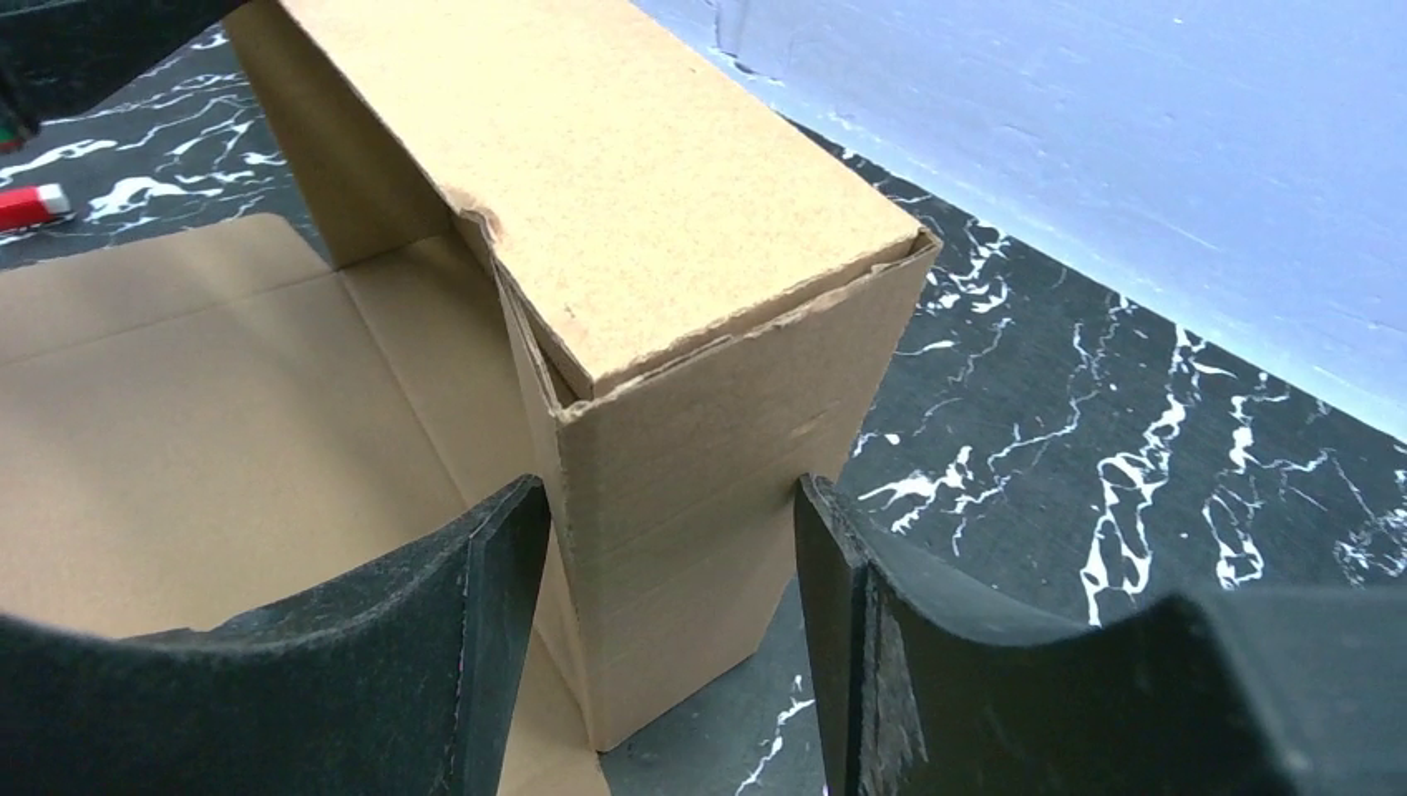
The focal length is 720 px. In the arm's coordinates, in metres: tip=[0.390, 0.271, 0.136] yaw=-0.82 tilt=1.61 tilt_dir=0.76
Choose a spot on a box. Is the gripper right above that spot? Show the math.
Box: at (608, 305)
Going straight down, the gripper lands at: (667, 490)
Offset right in the image ≈ -0.013 m
Offset up in the image ≈ -0.010 m, ignoring height (the point only appears above the landing spot because of the viewpoint)
Image right, in the arm's axes = (cos(yaw), sin(yaw)) = (cos(-0.82), sin(-0.82)) = (0.682, -0.731)
Image up, in the arm's axes = (-sin(yaw), cos(yaw)) = (0.731, 0.682)
Move = offset right × image right + offset up × image up = -0.013 × (0.682, -0.731) + (-0.010) × (0.731, 0.682) = (-0.016, 0.003) m
New position = tip + move = (0.390, 0.271) + (-0.016, 0.003) = (0.374, 0.274) m
Distance to move = √((-0.016)² + 0.003²) = 0.016 m
Lined up (within 0.02 m)? 0.016 < 0.02, so yes
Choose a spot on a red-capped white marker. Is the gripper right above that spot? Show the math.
Red-capped white marker: at (42, 198)
Going straight down, the gripper lands at: (667, 490)
Offset right in the image ≈ -0.293 m
Offset up in the image ≈ 0.214 m
Image right, in the arm's axes = (cos(yaw), sin(yaw)) = (cos(-0.82), sin(-0.82)) = (0.682, -0.731)
Image up, in the arm's axes = (-sin(yaw), cos(yaw)) = (0.731, 0.682)
Move = offset right × image right + offset up × image up = -0.293 × (0.682, -0.731) + 0.214 × (0.731, 0.682) = (-0.043, 0.360) m
New position = tip + move = (0.390, 0.271) + (-0.043, 0.360) = (0.347, 0.631) m
Distance to move = √((-0.043)² + 0.360²) = 0.363 m
Lined up (within 0.02 m)? 0.363 ≥ 0.02, so no
